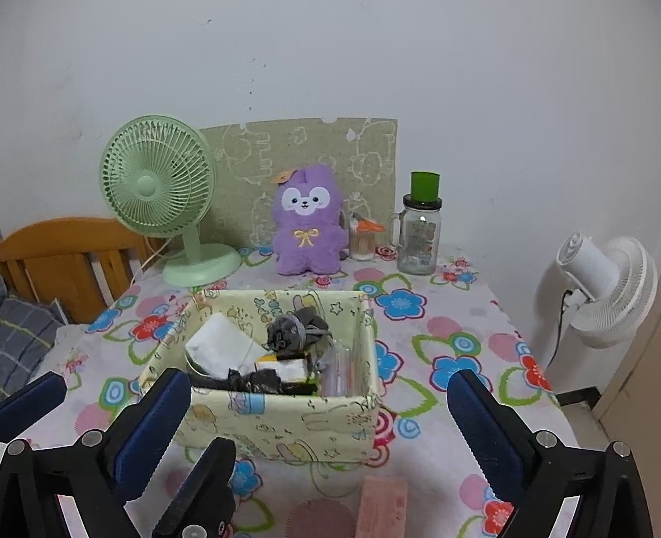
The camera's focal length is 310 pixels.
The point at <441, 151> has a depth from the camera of 606 mm.
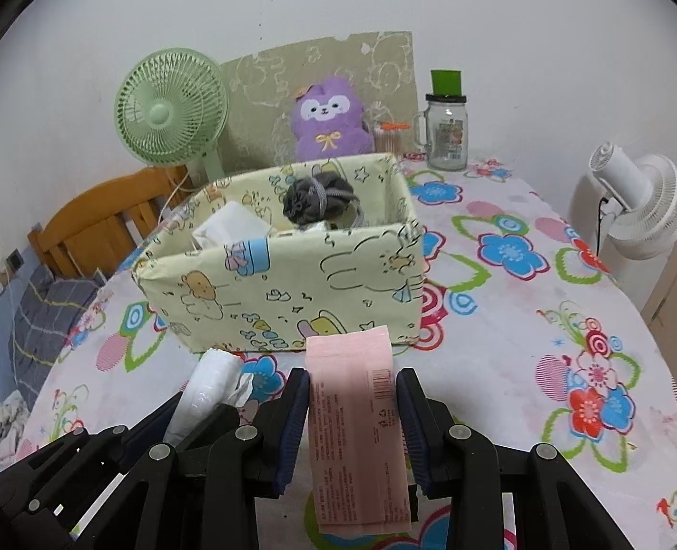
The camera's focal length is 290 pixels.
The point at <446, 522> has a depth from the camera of 104 mm.
